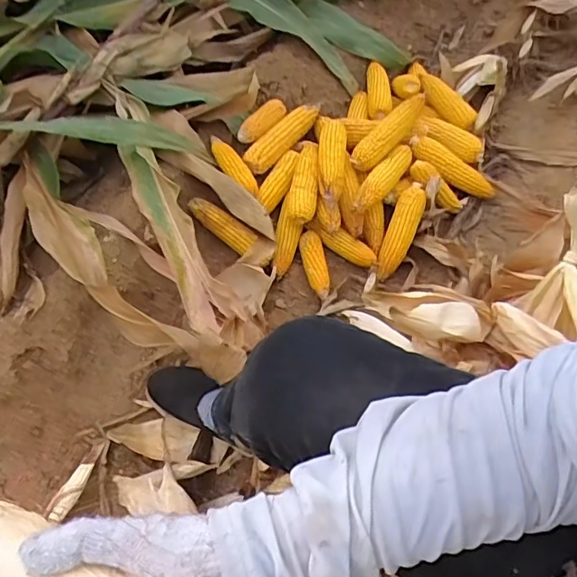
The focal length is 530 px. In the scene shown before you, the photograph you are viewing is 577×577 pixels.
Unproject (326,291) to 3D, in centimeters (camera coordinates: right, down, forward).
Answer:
(7.2, 0.5, 100.2)

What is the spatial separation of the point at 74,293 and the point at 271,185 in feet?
1.42

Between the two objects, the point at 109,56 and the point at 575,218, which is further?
the point at 109,56

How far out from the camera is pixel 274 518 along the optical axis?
333mm

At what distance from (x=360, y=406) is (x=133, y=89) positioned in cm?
87.7

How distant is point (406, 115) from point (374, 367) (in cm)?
76.9

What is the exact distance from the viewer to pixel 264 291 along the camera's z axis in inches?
39.86

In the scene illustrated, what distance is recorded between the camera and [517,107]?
4.229 ft

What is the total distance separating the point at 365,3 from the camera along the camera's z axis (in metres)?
1.29

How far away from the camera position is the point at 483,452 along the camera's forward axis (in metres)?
0.33

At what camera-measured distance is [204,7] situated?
120.0cm

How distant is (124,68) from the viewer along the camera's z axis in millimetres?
1051

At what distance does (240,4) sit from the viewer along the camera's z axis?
3.871ft

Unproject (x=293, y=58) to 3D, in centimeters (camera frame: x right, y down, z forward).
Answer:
(1.1, -51.6, 117.6)

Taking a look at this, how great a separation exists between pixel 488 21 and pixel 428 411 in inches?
48.97

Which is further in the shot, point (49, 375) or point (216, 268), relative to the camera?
point (216, 268)

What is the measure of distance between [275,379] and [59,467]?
0.60 metres

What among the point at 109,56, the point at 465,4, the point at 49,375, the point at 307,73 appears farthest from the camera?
the point at 465,4

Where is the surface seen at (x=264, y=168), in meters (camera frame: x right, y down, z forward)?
(-0.050, -0.247, 1.086)

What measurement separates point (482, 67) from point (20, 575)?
50.09 inches

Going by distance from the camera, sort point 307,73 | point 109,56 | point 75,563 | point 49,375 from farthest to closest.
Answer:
1. point 307,73
2. point 109,56
3. point 49,375
4. point 75,563

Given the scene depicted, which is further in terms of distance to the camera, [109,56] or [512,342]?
[109,56]

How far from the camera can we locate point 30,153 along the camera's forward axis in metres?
1.01
